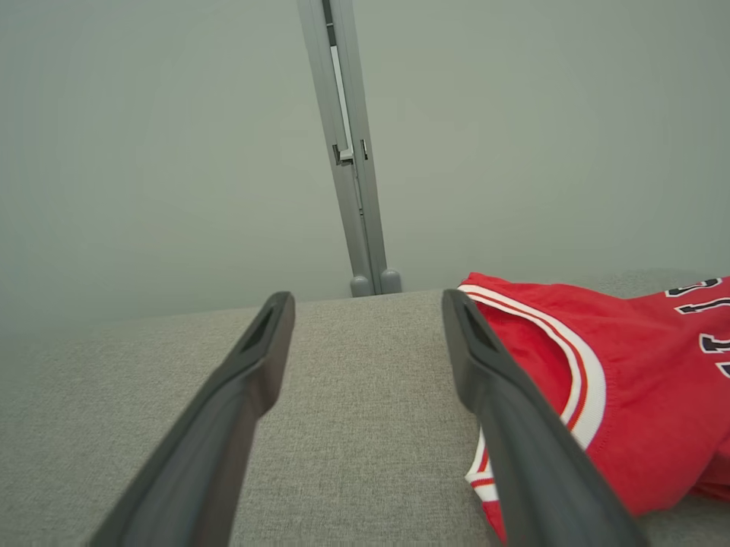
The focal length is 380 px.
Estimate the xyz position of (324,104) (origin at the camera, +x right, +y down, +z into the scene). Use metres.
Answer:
(-0.062, -0.262, 0.575)

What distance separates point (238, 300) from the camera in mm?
742

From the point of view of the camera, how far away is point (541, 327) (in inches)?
10.15

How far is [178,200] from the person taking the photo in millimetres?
643

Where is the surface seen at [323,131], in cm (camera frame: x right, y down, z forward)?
(-6.5, -22.7, 59.3)

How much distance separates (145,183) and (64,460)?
486mm

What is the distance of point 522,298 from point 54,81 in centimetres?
72.8

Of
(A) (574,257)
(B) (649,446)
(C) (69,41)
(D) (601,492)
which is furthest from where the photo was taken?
(A) (574,257)

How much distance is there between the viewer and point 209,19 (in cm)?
51.7

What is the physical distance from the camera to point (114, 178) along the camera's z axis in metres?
0.622

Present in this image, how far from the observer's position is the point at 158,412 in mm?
306

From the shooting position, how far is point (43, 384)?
0.361 meters

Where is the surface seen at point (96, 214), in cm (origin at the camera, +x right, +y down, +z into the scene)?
(-48.2, -10.6, 65.2)

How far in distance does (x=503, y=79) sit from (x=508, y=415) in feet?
1.971

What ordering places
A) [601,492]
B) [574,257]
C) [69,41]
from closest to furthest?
[601,492] < [69,41] < [574,257]

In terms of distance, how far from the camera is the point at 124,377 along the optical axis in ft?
1.162

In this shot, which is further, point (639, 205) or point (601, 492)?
point (639, 205)

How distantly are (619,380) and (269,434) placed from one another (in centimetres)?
22.7

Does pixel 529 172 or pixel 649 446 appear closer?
pixel 649 446

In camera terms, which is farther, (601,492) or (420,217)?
(420,217)

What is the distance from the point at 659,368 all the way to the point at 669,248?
0.597m

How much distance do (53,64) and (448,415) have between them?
0.731m

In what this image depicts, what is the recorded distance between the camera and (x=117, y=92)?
55.8 centimetres
